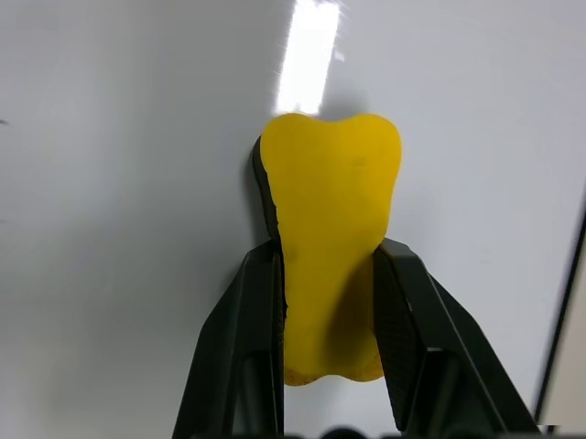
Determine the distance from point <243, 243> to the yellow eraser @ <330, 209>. About 3.1 centimeters
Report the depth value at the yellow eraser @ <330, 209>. About 8.4 centimeters
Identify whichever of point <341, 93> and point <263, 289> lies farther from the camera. Point <341, 93>
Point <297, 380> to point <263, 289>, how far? About 3.5 centimeters
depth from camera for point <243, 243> About 10.3 centimeters
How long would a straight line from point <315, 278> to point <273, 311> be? About 2.1 centimeters
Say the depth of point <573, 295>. About 14.1 centimeters
